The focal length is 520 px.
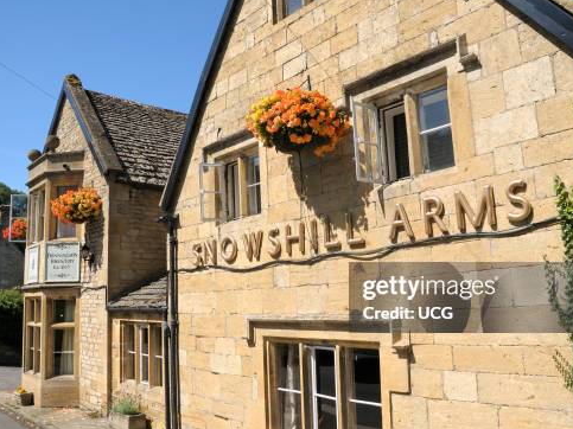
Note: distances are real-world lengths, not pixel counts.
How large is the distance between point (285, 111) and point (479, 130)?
7.63 feet

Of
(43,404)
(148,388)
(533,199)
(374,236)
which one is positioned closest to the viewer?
(533,199)

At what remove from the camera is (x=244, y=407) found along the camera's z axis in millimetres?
7866

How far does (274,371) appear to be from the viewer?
24.9ft

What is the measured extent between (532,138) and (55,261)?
42.9 ft

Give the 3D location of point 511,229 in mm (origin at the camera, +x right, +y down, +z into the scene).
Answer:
(2203, 145, 5055)

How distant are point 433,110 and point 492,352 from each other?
282 centimetres

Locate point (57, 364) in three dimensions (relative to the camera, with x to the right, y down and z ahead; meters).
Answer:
(-6.48, 4.25, 14.55)

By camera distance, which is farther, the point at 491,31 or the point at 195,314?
the point at 195,314

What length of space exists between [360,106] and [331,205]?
134 cm

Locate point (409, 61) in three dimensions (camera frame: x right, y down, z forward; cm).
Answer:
(144, -180, 605)

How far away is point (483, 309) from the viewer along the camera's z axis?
5.19m

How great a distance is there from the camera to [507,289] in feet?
16.6

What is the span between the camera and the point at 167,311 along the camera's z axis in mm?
10111

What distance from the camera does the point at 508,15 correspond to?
5363 millimetres

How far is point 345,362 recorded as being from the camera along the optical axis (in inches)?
260

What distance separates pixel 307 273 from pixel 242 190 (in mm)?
2137

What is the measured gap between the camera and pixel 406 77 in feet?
20.1

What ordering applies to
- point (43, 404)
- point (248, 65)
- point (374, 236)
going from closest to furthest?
point (374, 236)
point (248, 65)
point (43, 404)

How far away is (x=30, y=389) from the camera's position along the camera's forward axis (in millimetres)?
14996

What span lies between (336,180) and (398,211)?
112cm

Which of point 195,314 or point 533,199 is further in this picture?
point 195,314

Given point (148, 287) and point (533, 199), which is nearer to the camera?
point (533, 199)
